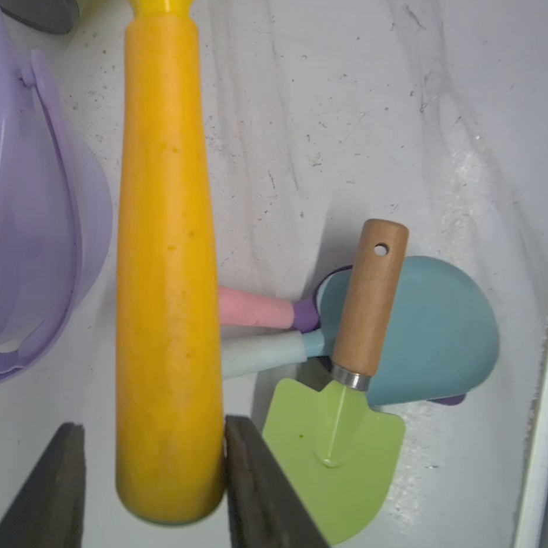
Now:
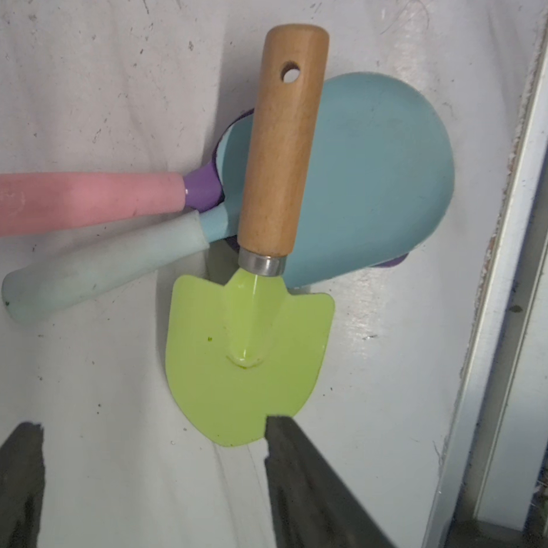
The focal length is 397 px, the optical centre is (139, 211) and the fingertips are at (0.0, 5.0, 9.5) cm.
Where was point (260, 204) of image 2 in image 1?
[354, 334]
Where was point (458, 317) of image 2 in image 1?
[509, 465]
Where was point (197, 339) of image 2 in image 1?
[290, 434]
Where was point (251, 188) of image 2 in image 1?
[348, 321]
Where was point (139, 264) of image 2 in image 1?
[252, 362]
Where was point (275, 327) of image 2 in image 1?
[356, 436]
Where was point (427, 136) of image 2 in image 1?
[477, 309]
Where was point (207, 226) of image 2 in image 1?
[307, 343]
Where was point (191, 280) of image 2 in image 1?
[292, 383]
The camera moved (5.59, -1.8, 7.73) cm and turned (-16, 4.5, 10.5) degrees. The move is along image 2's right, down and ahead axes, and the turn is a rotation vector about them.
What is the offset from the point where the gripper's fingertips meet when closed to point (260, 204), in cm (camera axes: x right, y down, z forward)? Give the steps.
In image 1: (354, 334)
Lens distortion: small
Corrected for the turn = (354, 334) rotated by (16, -4.5, -10.5) degrees = (317, 182)
Shift in x = 317 − 260 = 57 px
Pixels from centre = 317 − 139 = 178 px
Depth = (focal length × move right − pixels from centre × move ahead) / shift = (397 × 5.59 − 178 × 7.73) / 57 = (2219.23 − 1375.94) / 57 = 843.29 / 57 = 14.8 cm
Right of the camera = (x − centre x) × depth / focal length = (260 − 139) × 14.8 / 397 = 4.5 cm
Down from the camera = (y − centre y) × depth / focal length = (204 − 211) × 14.8 / 397 = -0.3 cm
From the fingertips = (right, down, depth) − fingertips = (4.5, -0.3, 14.8) − (0.0, 5.0, 9.5) = (4.5, -5.3, 5.3) cm
If I closed now, would that point be between the fingertips? no
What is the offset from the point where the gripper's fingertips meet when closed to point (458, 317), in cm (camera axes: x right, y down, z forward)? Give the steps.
In image 1: (509, 465)
Lens distortion: small, but non-square pixels can throw off triangulation
Depth by eye ≈ 18.0 cm
Right of the camera ≈ 14.4 cm
Down from the camera ≈ 4.5 cm
From the fingertips = (right, down, depth) − fingertips = (14.4, 4.5, 18.0) − (0.0, 5.0, 9.5) = (14.4, -0.5, 8.5) cm
If I closed now, would that point be between the fingertips? no
